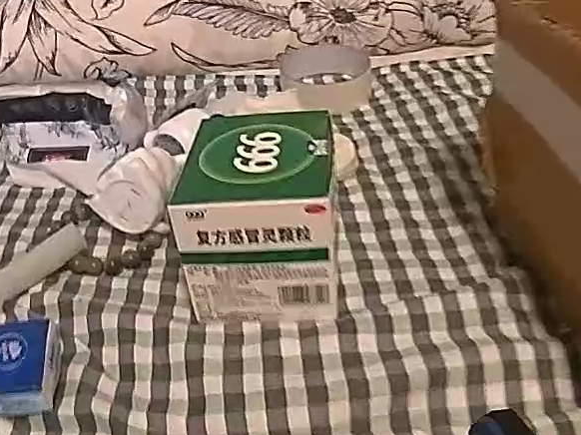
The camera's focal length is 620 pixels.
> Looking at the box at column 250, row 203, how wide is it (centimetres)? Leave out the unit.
7
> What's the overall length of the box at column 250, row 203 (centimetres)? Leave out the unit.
11
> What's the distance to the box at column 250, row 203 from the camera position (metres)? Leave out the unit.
0.28
